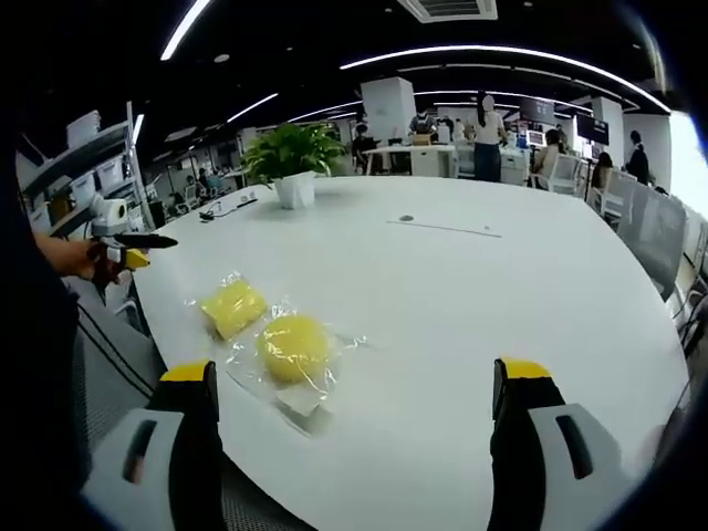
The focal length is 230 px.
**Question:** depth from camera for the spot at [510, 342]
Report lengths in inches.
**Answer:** approx. 8.8 in

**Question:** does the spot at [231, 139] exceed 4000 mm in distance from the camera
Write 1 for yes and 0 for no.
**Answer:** 1

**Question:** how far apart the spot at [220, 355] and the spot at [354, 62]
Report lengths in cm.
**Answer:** approx. 469.8 cm

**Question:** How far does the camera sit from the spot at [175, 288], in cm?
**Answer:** approx. 45.0 cm

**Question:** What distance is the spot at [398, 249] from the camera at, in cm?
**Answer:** approx. 46.2 cm

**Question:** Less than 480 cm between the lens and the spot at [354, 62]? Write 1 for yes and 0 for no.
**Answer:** 1

